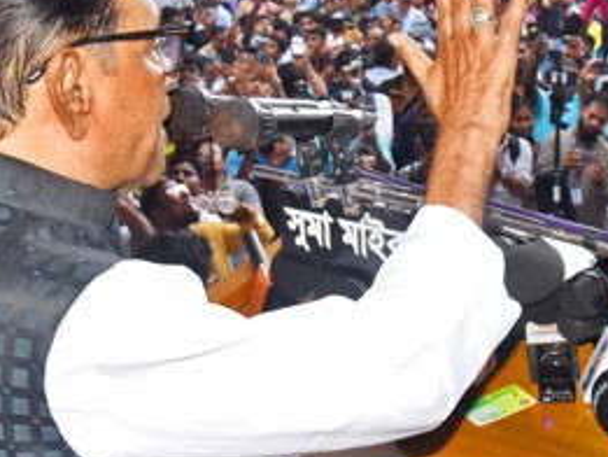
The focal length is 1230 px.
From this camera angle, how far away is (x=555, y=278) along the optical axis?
1565 millimetres

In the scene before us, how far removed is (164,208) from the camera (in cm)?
566

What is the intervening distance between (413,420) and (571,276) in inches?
23.6

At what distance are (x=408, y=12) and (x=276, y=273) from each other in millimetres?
10497

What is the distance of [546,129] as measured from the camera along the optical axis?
783cm

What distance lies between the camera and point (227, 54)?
1078cm

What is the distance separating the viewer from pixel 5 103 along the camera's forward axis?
1.29m

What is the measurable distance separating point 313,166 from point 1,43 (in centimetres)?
57

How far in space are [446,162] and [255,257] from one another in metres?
1.24

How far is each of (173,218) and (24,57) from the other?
4.38 meters

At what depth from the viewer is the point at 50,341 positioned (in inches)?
45.7

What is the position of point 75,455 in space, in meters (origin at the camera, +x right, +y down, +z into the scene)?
(-0.21, 0.21, 1.20)

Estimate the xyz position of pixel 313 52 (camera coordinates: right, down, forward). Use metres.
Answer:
(0.08, -1.43, 10.03)

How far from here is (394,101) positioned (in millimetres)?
7596

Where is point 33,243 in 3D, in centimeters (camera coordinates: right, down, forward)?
(-26, 1, 123)

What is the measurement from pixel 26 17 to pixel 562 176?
596cm

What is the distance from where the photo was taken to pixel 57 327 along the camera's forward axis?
3.81ft

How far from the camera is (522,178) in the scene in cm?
673
